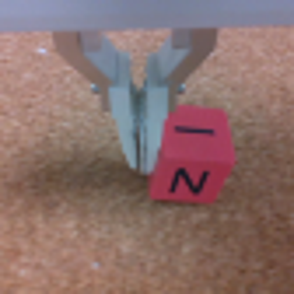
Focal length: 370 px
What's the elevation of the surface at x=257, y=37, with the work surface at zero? 0.0 inches.
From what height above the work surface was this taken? 6.6 inches.
